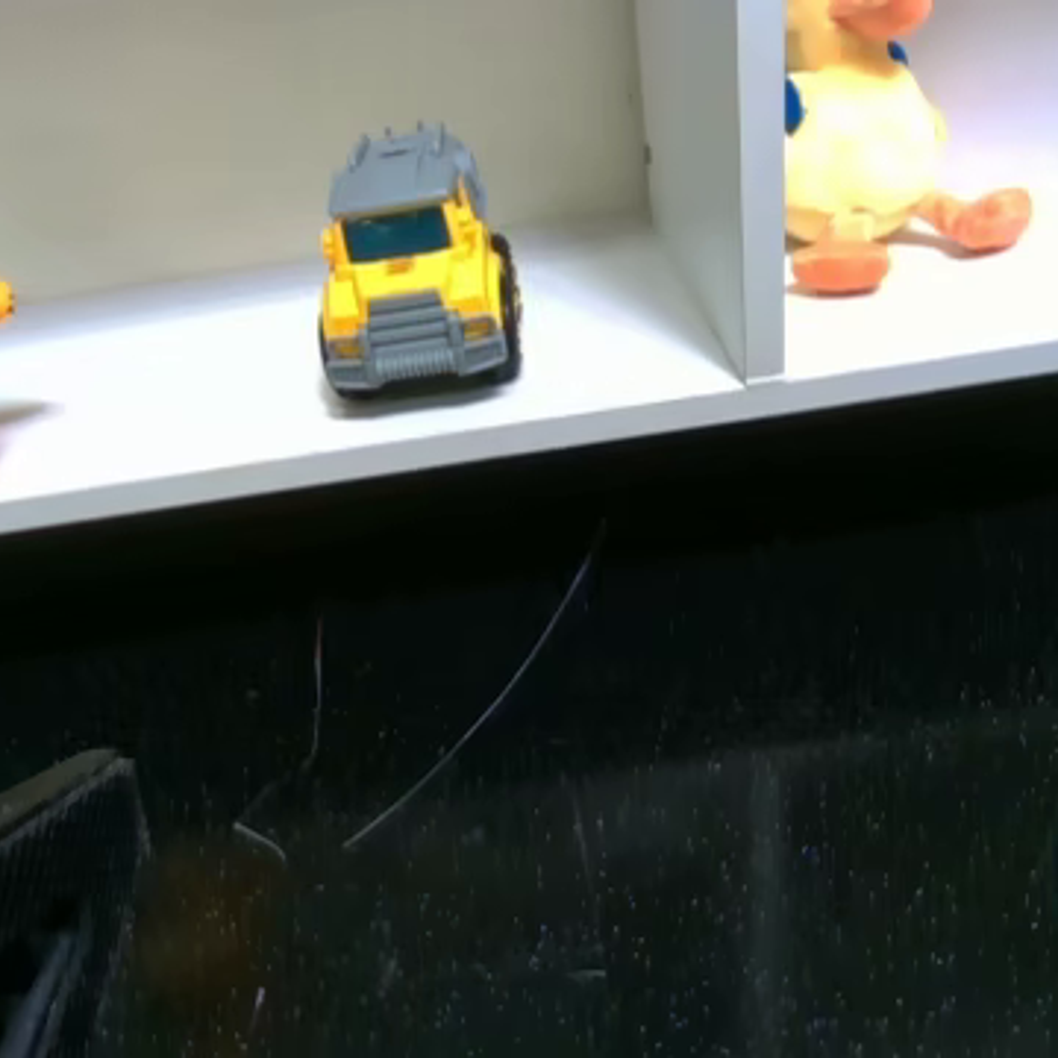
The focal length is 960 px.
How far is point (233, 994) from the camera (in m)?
0.252
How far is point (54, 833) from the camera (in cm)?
9.1
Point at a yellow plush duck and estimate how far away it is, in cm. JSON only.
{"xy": [862, 116], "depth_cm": 34.0}
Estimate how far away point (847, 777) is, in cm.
28.5
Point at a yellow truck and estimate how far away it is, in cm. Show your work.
Pixel: (418, 321)
Edges: (420, 127), (420, 380)
Apparent size = 380 - 127 = 253 px
Actual size ≈ 8.2 cm
Depth = focal length · actual size / apparent size = 960 · 8.2 / 253 = 31.1 cm
